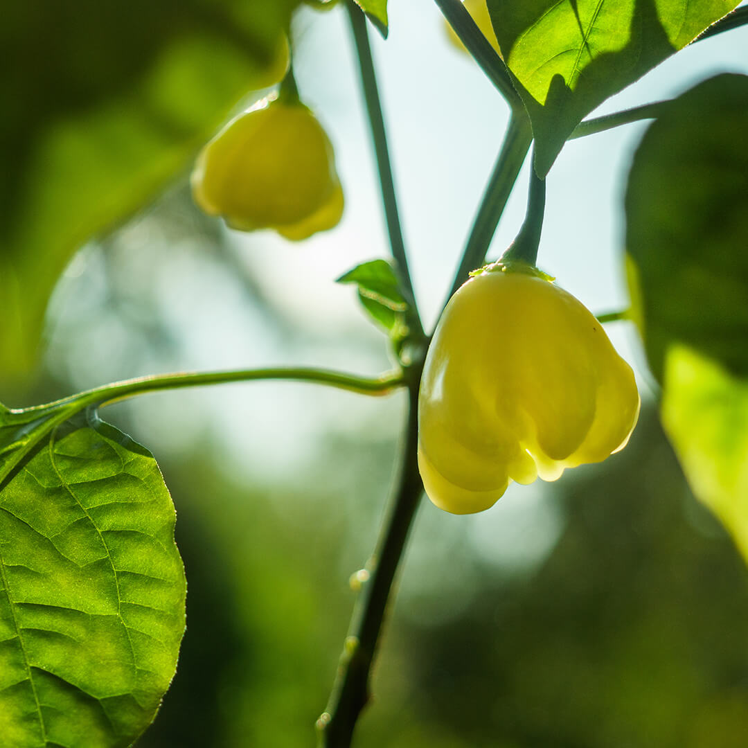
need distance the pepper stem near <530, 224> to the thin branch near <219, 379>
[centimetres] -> 7.1 centimetres.
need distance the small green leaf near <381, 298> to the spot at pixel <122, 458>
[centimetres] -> 6.5 centimetres.
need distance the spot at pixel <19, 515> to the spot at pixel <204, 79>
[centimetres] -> 10.6 centimetres.
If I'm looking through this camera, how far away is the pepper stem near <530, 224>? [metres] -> 0.188 metres.
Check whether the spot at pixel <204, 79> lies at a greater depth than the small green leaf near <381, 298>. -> No.
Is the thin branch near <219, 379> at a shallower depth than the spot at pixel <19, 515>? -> No.
